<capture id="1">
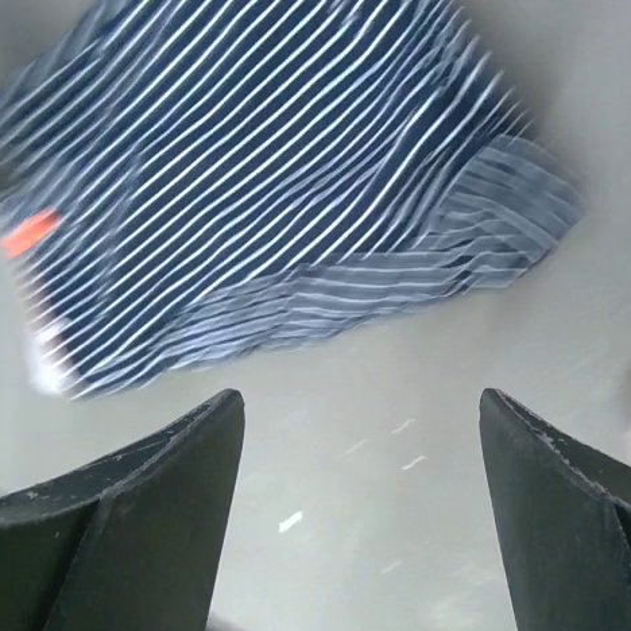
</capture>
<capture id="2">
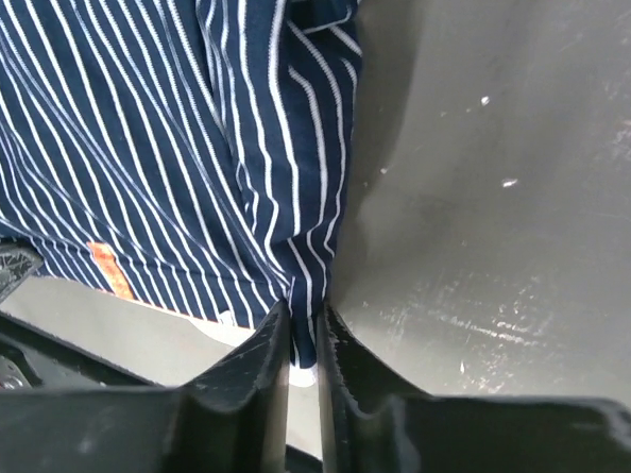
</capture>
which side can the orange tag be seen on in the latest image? left
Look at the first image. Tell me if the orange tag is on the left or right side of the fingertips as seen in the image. left
